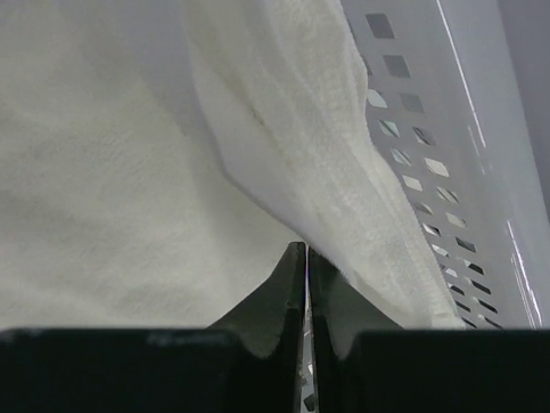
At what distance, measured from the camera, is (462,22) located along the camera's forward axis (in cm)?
9.0

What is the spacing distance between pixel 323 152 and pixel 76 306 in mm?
122

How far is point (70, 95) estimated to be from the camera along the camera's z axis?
0.139 metres

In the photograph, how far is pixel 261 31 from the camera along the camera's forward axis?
100mm

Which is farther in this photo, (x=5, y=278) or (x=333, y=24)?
(x=5, y=278)

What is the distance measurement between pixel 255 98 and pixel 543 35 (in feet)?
0.615

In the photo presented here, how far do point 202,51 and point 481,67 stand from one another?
6.9cm

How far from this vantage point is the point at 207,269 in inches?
7.49

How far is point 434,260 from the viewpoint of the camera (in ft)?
0.500

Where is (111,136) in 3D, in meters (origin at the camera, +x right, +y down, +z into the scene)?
(-0.053, -0.023, 0.149)

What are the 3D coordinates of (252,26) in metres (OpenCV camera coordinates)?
(-0.005, -0.041, 0.101)

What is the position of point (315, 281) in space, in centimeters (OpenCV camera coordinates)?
(1.0, 1.8, 10.9)

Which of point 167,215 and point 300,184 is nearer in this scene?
point 300,184

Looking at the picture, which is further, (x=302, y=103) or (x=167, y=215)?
(x=167, y=215)

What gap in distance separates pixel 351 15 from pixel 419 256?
82mm

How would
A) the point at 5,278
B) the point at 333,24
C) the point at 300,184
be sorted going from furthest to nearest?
the point at 5,278, the point at 300,184, the point at 333,24

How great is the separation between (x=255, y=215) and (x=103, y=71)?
0.079 meters

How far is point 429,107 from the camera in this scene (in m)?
0.108

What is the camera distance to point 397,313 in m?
0.152

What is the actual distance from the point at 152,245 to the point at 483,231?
119 mm

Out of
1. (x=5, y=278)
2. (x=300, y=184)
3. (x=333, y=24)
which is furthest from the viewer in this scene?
(x=5, y=278)

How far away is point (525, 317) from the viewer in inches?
5.48

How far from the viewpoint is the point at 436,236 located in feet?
0.482
